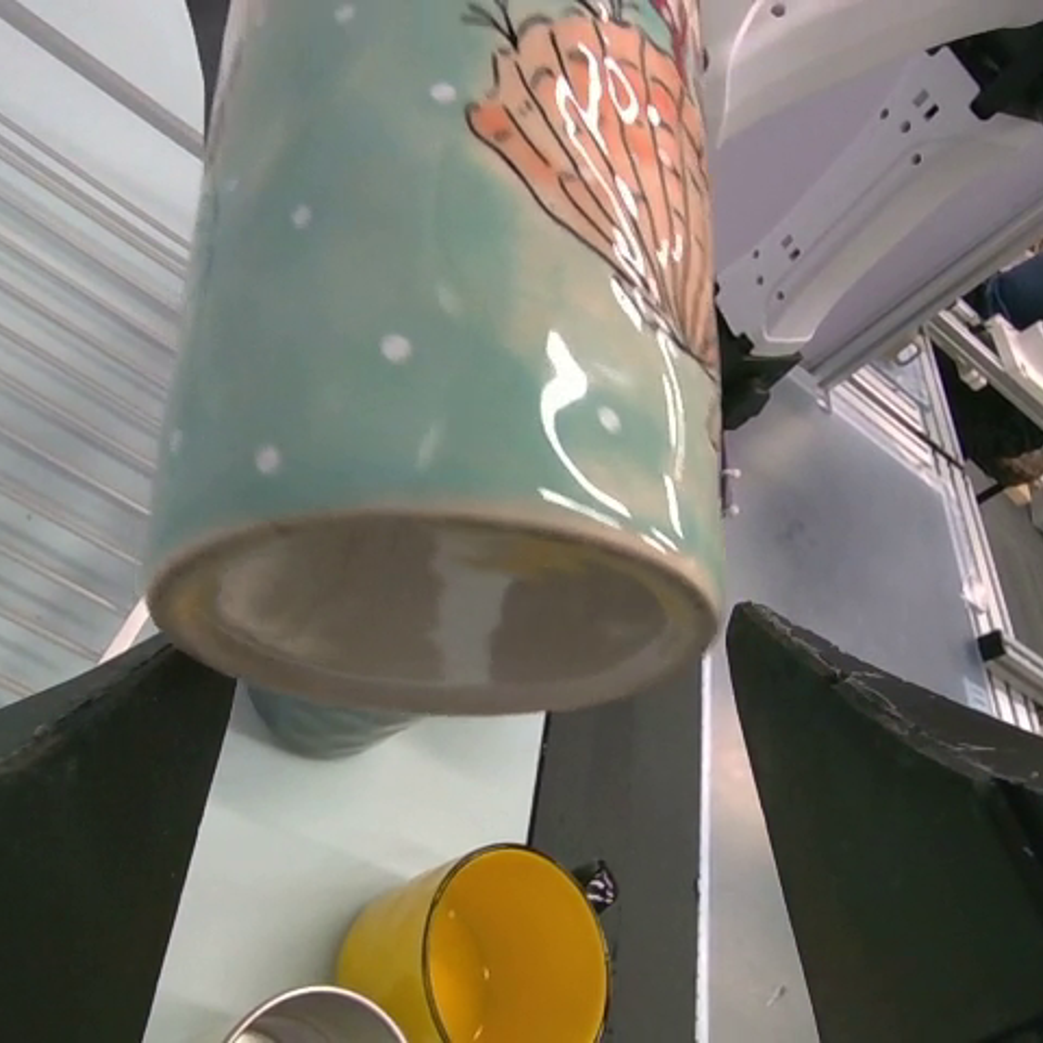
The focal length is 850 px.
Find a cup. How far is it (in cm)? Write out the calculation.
Position in the image: (485, 950)
Endpoints: (344, 944), (605, 944)
Size in the image = 605 - 344 = 261 px
True size: about 11.1 cm
Distance from the camera = focal length * true size / size in the image = 850 * 11.1 / 261 = 36.1 cm
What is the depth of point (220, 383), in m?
0.094
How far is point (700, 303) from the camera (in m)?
0.110
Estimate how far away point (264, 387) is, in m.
0.091
